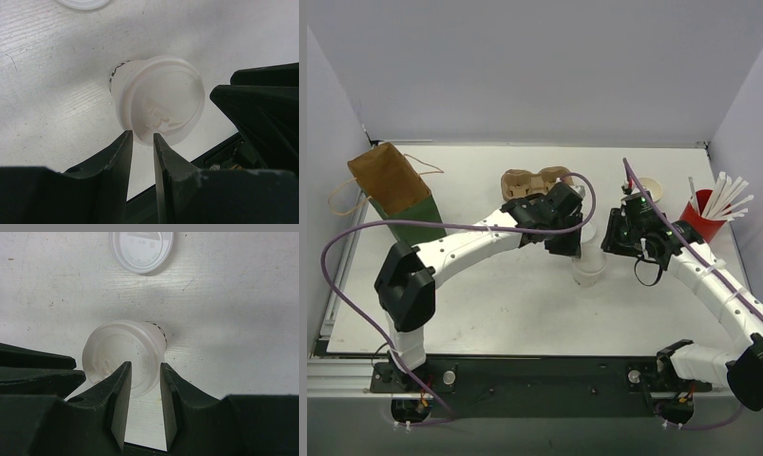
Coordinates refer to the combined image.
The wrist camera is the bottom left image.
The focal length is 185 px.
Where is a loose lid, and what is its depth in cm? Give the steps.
Position in the image: (140, 248)
Endpoints: (112, 252), (169, 252)
Size in the image = 169 - 112 = 57 px
Physical size ~ 8.3 cm
Distance from the camera = focal length * physical size / size in the image = 185 * 8.3 / 57 = 26.9 cm
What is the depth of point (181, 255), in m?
0.26
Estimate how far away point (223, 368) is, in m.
0.28
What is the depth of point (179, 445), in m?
0.07
